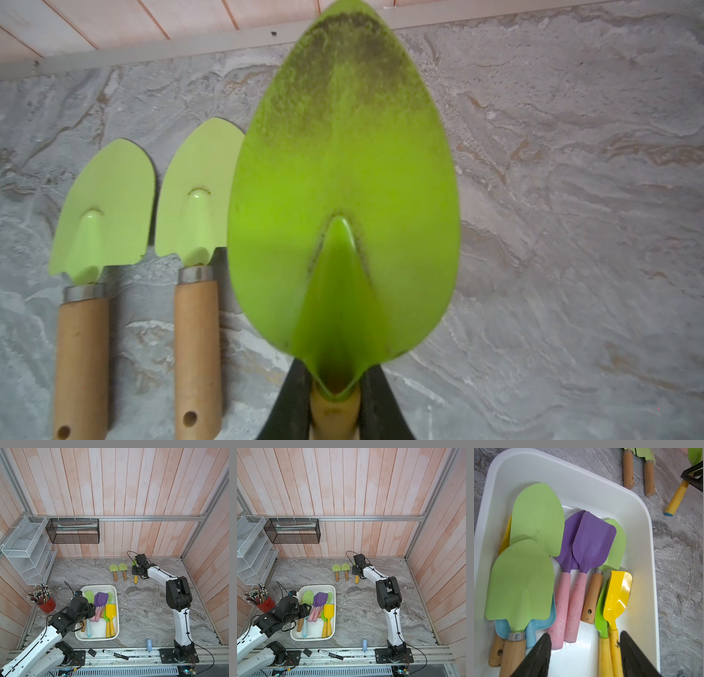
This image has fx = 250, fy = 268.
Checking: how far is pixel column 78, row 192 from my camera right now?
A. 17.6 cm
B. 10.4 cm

A

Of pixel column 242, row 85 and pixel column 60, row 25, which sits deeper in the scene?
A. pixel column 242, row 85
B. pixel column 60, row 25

B

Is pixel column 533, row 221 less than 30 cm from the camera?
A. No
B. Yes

B

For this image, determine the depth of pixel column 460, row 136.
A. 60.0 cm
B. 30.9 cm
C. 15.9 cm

C

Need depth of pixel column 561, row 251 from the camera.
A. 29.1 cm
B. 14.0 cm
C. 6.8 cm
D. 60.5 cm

B

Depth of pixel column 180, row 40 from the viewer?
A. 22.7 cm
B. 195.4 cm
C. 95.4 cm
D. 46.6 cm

A

